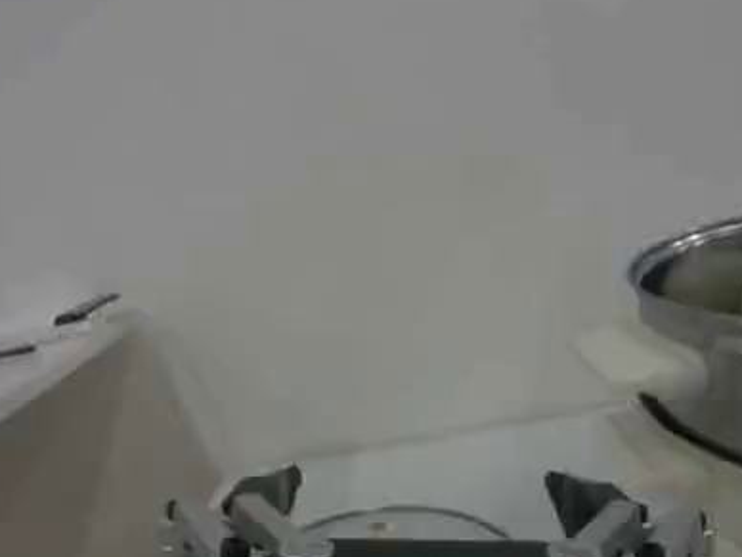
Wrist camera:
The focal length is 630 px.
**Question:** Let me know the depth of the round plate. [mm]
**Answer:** about 580 millimeters

